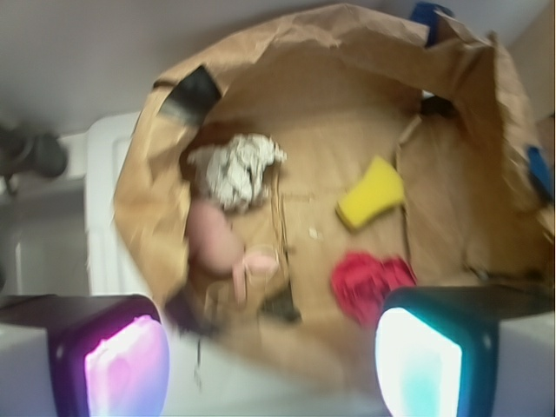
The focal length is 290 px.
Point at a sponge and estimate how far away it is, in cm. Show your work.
Location: (379, 191)
Edges: (350, 228), (395, 170)
Size in the image = sqrt((395 - 350)^2 + (228 - 170)^2) = 73 px
Physical size ≈ 5.9 cm
Distance from the camera = focal length * physical size / size in the image = 290 * 5.9 / 73 = 23.4 cm
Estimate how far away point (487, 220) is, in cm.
22.6
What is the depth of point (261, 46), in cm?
17.1
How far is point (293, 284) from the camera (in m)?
0.239
